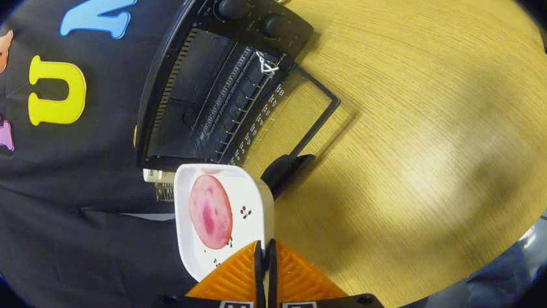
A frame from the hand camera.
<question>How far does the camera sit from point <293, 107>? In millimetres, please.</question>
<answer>309 mm</answer>
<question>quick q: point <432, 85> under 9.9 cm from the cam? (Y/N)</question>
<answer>N</answer>
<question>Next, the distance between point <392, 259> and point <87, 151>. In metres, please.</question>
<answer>1.033 m</answer>
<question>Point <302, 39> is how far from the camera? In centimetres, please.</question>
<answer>26.6 cm</answer>
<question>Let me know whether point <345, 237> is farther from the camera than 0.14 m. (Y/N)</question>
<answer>Y</answer>
